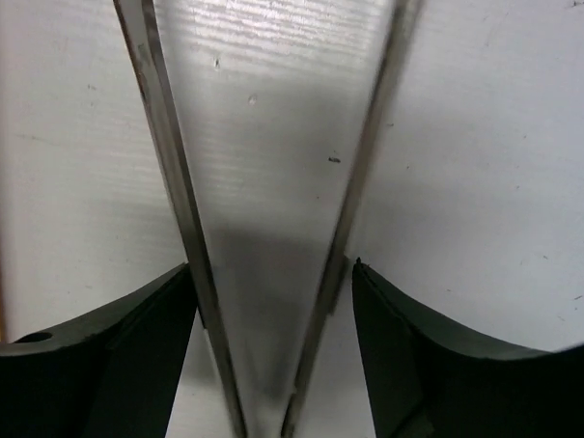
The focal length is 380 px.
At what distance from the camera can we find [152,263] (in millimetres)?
147

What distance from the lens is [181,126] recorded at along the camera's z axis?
131mm

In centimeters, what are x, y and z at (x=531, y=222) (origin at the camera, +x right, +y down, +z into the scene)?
(9.3, 0.1, 14.6)

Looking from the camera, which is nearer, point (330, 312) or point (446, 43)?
point (446, 43)

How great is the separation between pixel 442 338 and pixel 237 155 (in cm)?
9.0

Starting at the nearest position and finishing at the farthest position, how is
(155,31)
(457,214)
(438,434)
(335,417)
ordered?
(438,434)
(155,31)
(457,214)
(335,417)

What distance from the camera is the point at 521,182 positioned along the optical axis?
0.140m

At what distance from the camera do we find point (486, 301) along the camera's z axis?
6.17 inches

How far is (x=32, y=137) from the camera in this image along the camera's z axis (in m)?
0.130

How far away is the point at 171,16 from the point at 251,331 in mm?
120

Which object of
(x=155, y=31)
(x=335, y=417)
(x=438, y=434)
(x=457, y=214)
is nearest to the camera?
(x=438, y=434)

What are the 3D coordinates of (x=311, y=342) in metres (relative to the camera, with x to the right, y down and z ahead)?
(0.008, 0.053, 0.161)

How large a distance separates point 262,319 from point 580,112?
0.142 m

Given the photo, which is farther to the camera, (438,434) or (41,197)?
(41,197)

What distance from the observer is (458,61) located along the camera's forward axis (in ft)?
0.416

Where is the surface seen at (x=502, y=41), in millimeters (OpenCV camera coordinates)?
(69, -58, 125)

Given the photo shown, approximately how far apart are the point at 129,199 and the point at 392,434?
4.50 inches

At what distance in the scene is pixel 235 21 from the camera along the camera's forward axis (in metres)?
0.121

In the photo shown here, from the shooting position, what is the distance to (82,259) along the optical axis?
0.477 ft

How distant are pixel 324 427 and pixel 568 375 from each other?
162 mm

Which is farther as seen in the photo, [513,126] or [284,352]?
[284,352]

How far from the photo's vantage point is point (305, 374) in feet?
0.548

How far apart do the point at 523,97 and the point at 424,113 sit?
3.5 centimetres
